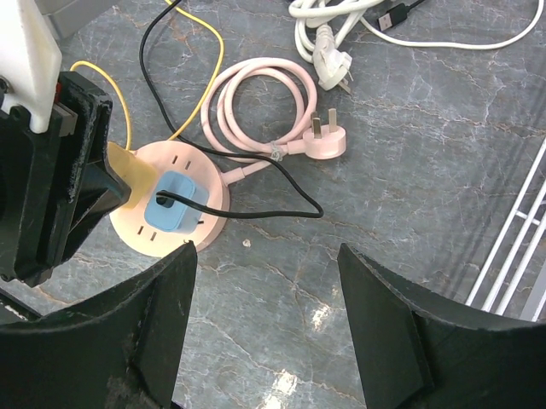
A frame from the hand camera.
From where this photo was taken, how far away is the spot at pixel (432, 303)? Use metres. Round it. Estimated at 0.08 m.
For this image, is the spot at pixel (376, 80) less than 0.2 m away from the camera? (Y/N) N
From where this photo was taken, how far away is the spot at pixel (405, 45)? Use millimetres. 313 mm, roughly.
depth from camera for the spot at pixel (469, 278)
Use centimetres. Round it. About 28 cm.
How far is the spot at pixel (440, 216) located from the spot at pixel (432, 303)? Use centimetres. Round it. They're about 23 cm apart.
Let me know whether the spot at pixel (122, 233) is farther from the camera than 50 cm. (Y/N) N
